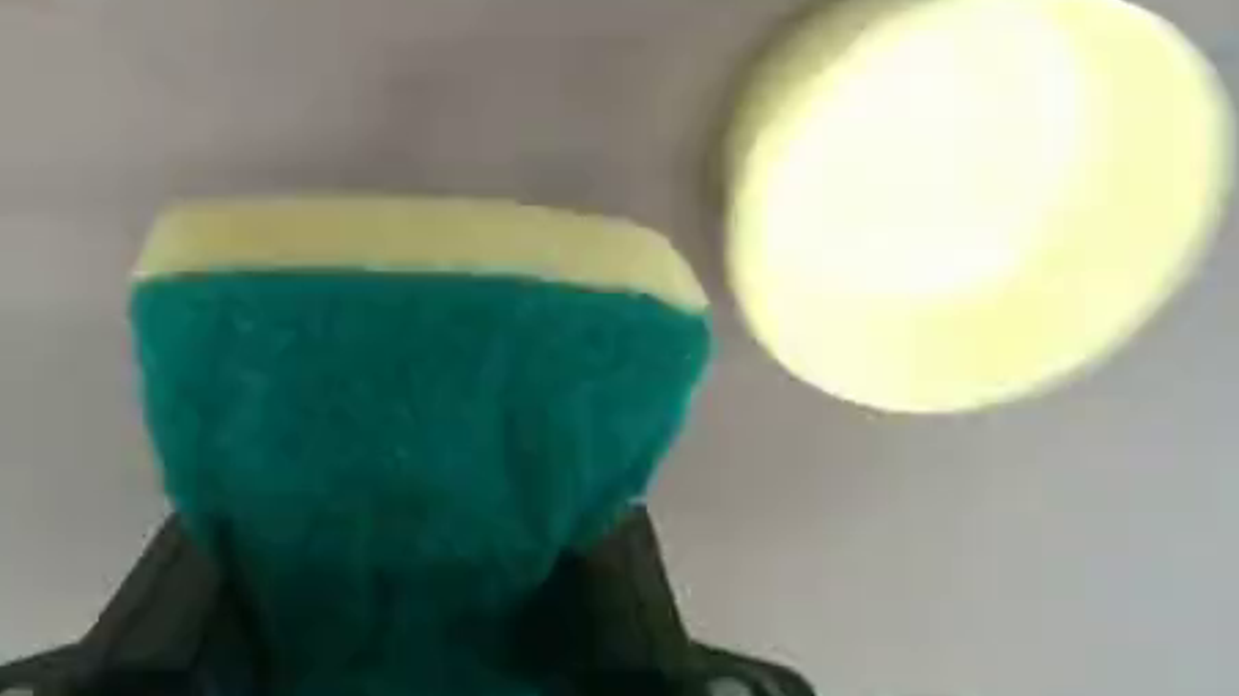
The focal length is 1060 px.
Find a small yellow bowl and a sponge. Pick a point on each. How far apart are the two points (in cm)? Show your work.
Small yellow bowl: pixel (979, 171), depth ≈ 29.4 cm
Sponge: pixel (407, 398), depth ≈ 11.6 cm
Difference in the image plane ≈ 15.1 cm
Depth difference = 29.4 − 11.6 = 17.8 cm
Total distance = √(difference in the image plane² + depth difference²) = √(15.1² + 17.8²) = 23.3 cm
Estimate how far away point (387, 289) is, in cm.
11.3
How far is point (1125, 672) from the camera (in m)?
0.42
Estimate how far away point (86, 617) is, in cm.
35.8
